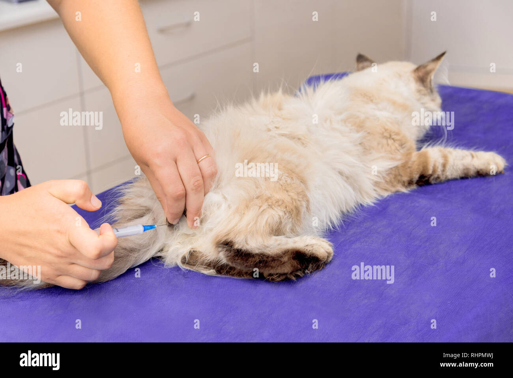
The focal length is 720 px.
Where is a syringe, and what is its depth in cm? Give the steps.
Location: (131, 229)
Edges: (97, 233), (165, 225)
Size in pixels = sqrt((165 - 97)**2 + (233 - 225)**2) = 68 px
Physical size ~ 7.8 cm
Depth = focal length * physical size / size in pixels = 720 * 7.8 / 68 = 82.6 cm
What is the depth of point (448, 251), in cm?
88.3
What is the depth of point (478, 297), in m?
0.822
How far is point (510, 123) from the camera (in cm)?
119.4
